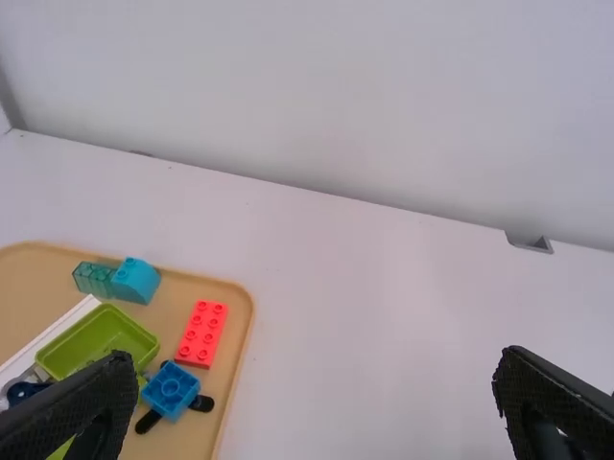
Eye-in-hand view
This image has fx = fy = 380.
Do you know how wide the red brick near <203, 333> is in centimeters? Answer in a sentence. I'd put it at 3.2 centimeters.
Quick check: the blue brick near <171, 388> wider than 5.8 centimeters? No
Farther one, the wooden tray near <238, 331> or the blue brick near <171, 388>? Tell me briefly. Probably the wooden tray.
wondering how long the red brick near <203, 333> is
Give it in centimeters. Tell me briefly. Estimated 6.3 centimeters.
